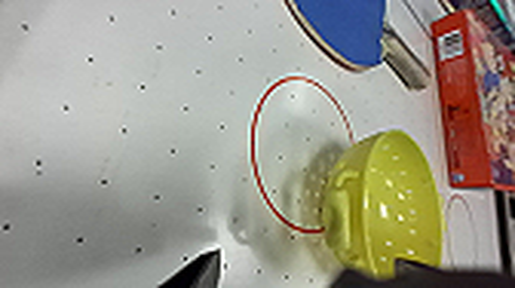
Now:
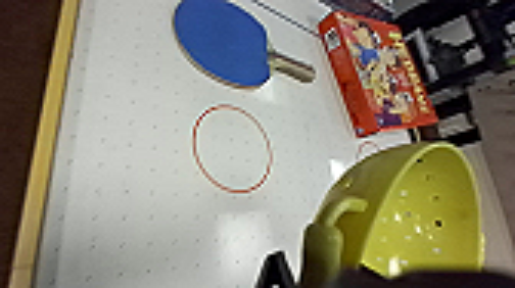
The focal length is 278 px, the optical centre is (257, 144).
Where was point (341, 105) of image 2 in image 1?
[439, 136]
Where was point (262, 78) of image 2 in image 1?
[372, 59]
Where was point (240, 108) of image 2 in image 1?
[332, 92]
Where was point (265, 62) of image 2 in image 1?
[378, 40]
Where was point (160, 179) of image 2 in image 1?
[185, 168]
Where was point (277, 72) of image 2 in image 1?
[384, 60]
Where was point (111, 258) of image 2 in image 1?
out of view
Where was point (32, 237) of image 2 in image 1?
out of view
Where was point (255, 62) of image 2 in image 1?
[367, 33]
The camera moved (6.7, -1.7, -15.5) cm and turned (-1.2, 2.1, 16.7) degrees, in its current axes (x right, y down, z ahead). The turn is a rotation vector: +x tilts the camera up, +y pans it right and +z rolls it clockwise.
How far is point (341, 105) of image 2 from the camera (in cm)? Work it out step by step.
Match in image 1: (439, 136)
Lens distortion: small
Corrected for the turn = (439, 136) rotated by (1.2, -2.1, -16.7) degrees = (415, 81)
Shift in x = 415 − 341 = 74 px
Pixels from centre = 415 − 257 = 158 px
Depth = (focal length × move right − pixels from centre × move ahead) ÷ shift = (278 × 6.7 − 158 × (-15.5)) ÷ 74 = (1862.6 − (-2449)) ÷ 74 = 4311.6 ÷ 74 = 58.3 cm
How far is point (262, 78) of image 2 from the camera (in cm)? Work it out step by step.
Match in image 1: (372, 59)
Lens distortion: small
Corrected for the turn = (372, 59) rotated by (1.2, -2.1, -16.7) degrees = (331, 26)
Shift in x = 331 − 262 = 69 px
Pixels from centre = 331 − 257 = 74 px
Depth = (focal length × move right − pixels from centre × move ahead) ÷ shift = (278 × 6.7 − 74 × (-15.5)) ÷ 69 = (1862.6 − (-1147)) ÷ 69 = 3009.6 ÷ 69 = 43.6 cm
